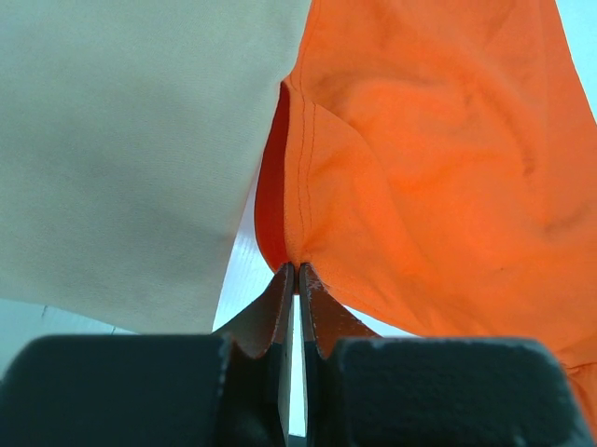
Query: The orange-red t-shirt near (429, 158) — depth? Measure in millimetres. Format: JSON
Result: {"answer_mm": 261}
